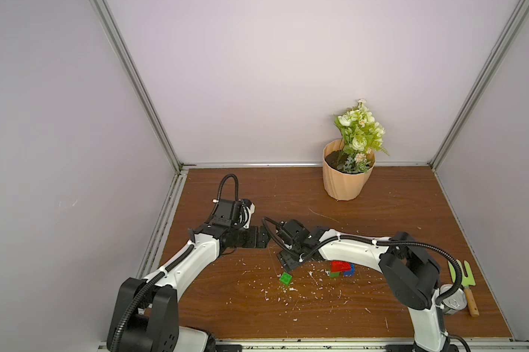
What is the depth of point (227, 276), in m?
0.913
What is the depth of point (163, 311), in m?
0.428
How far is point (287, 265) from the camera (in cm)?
82.6
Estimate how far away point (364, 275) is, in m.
0.906
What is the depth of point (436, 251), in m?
0.474
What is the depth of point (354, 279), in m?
0.895
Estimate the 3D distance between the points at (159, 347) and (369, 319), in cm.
61.1
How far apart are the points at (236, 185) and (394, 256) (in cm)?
46.6
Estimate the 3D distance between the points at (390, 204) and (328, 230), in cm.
53.8
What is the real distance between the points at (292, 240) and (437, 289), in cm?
35.0
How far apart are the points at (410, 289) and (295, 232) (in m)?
0.324
